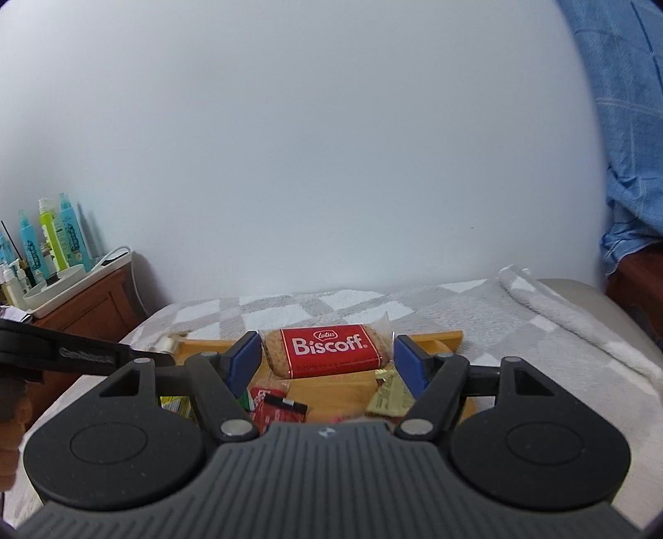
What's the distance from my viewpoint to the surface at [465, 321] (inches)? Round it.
In camera coordinates, the surface at [465, 321] has a depth of 14 in.
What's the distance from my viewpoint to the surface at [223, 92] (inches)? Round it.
In camera coordinates, the surface at [223, 92] has a depth of 18 in.
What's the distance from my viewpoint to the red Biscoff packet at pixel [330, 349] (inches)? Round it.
In camera coordinates, the red Biscoff packet at pixel [330, 349] has a depth of 5 in.
